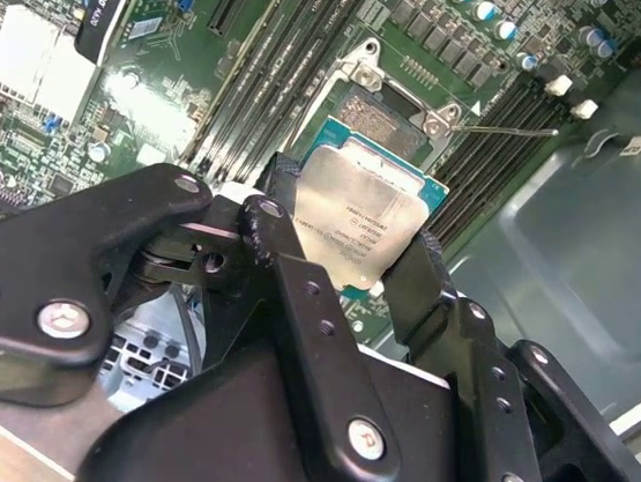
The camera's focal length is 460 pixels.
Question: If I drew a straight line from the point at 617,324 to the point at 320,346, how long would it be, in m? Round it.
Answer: 0.15

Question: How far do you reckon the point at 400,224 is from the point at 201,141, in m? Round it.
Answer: 0.15

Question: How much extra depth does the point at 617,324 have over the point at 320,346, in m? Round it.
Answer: 0.10

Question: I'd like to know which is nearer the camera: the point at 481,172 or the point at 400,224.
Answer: point at 400,224

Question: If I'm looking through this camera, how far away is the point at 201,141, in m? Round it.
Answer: 0.25

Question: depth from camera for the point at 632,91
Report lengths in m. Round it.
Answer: 0.23

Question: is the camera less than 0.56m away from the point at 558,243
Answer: Yes

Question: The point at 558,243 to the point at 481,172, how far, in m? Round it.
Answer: 0.06

